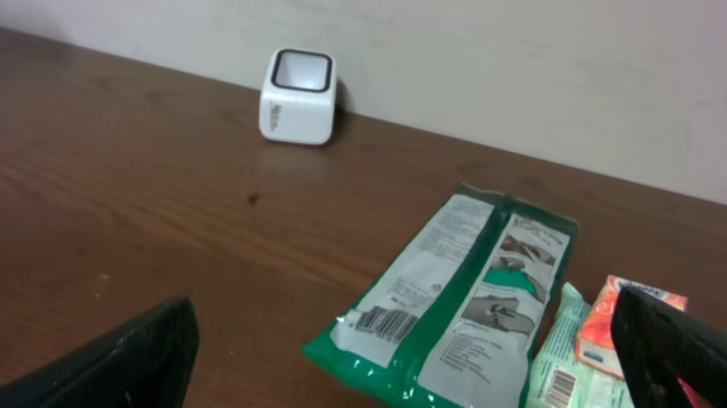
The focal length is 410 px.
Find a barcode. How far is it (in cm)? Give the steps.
Position in the image: (385, 323)
Edges: (362, 314), (409, 331)
Span in the image = sqrt((409 - 362)^2 + (331 - 314)^2) = 50 px
True span: about 3.6 cm
Distance = focal length * true span / span in the image = 410 * 3.6 / 50 = 29.5 cm
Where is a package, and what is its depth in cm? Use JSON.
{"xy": [428, 345], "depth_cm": 26.5}
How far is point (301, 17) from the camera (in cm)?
58.5
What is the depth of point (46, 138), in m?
0.43
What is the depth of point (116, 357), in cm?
7.0
